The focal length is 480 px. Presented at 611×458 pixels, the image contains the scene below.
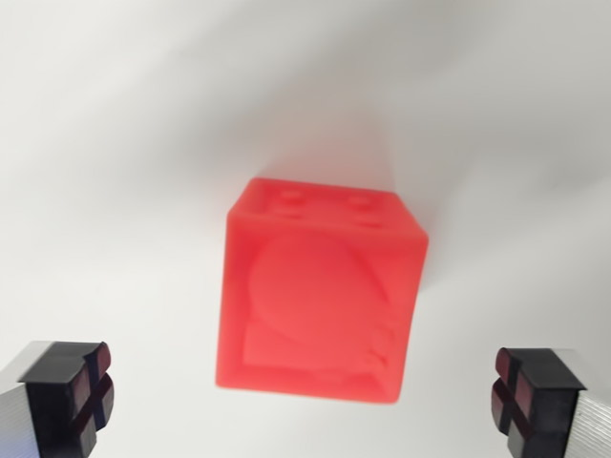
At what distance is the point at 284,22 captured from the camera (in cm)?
15.8

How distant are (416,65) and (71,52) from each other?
0.377 feet

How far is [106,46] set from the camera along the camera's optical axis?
161 millimetres

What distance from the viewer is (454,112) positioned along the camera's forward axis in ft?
0.547

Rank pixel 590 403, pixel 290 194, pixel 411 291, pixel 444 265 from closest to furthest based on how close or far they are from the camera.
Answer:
pixel 590 403
pixel 411 291
pixel 290 194
pixel 444 265

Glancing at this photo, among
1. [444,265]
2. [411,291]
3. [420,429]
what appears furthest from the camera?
[420,429]

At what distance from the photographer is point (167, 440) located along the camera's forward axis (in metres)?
0.211

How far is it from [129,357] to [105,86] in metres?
0.106

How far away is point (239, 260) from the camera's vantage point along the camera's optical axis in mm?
129

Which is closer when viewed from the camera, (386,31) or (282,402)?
(386,31)

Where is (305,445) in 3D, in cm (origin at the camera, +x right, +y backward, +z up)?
(-0.3, -21.1, -9.3)

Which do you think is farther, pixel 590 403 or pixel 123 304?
pixel 123 304

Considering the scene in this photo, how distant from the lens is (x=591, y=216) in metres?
0.178

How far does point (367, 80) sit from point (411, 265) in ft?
0.227

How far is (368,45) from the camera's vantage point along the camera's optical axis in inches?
6.31

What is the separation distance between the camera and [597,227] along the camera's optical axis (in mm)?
179

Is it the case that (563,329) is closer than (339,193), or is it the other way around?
(339,193)

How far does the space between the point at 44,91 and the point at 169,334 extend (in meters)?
0.100

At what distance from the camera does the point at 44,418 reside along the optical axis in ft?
0.296

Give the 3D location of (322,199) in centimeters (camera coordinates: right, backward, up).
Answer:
(0.3, -15.4, 1.0)

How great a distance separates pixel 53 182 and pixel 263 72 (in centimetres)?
8.6

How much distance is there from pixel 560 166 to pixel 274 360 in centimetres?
12.0

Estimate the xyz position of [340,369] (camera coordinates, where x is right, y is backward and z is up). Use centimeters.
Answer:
(0.8, -14.0, -4.0)
